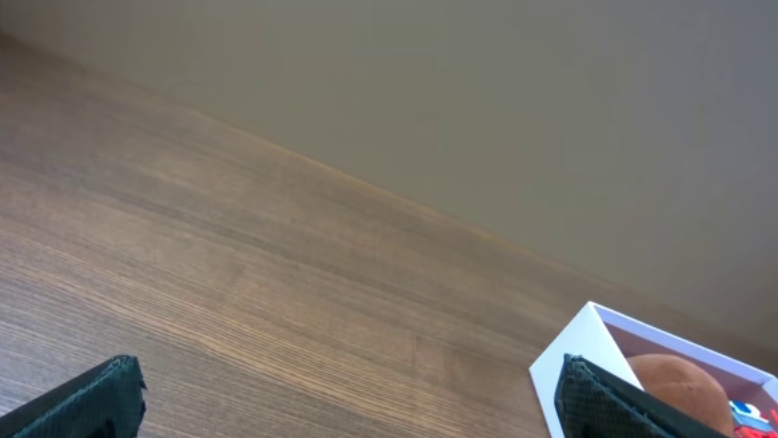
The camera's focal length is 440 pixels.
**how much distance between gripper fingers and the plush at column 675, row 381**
It's 0.353 metres.

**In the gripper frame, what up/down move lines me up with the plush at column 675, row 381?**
The gripper should go 0.181 metres down.

